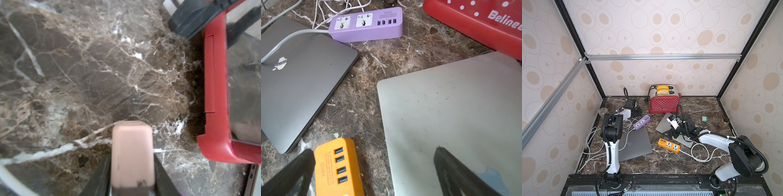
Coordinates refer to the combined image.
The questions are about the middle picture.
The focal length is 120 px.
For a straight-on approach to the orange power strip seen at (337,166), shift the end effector 0.048 m to the left and 0.072 m down.
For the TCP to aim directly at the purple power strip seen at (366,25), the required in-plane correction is 0.018 m to the left and 0.075 m up.
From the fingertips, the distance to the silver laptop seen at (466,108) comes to 0.150 m.
